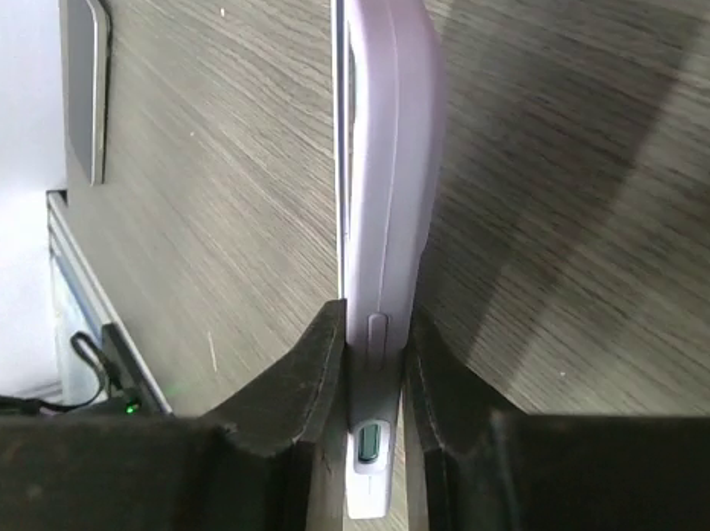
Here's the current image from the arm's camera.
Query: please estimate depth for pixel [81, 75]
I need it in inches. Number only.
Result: 17.3
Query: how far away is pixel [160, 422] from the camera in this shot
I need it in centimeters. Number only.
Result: 3.5
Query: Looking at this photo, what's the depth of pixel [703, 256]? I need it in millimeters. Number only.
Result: 122
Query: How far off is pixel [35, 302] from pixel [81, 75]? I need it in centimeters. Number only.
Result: 36.5
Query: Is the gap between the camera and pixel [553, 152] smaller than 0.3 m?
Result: Yes
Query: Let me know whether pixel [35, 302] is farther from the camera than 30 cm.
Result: Yes
